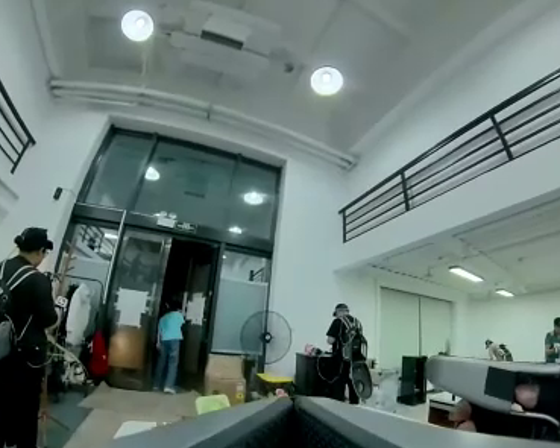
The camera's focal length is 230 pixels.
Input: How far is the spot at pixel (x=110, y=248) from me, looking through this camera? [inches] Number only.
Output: 134.7
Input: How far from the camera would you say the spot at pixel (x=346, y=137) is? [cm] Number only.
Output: 516.5
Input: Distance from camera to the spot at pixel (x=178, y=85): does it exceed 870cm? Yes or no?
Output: No.
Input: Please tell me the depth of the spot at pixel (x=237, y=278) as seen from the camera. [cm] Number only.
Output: 404.3
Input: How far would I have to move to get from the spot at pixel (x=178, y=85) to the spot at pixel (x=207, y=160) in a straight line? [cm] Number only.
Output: 170.8
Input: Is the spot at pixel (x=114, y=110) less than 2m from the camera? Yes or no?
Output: No.
